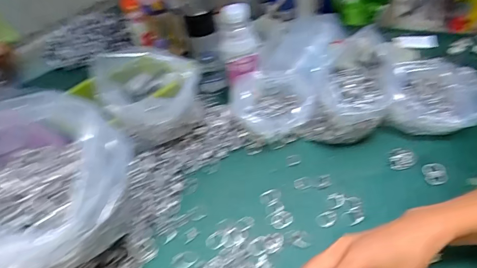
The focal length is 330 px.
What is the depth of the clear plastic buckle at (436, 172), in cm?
48.5
